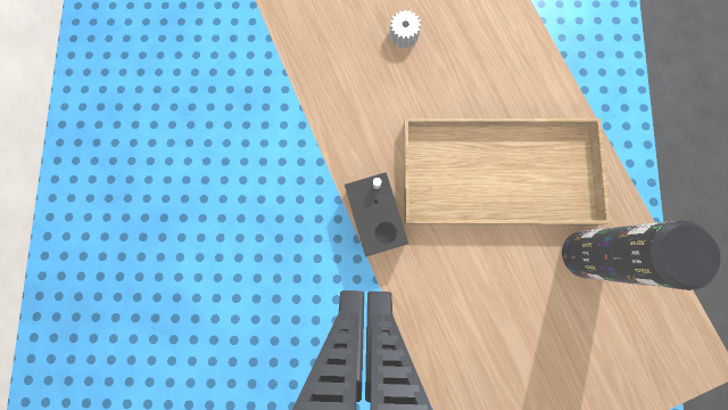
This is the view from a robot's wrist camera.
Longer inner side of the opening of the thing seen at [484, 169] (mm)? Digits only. 214
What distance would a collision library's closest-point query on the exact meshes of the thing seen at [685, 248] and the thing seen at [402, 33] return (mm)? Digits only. 292
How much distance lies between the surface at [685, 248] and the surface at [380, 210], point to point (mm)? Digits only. 251
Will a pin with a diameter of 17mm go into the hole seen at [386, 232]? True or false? True.
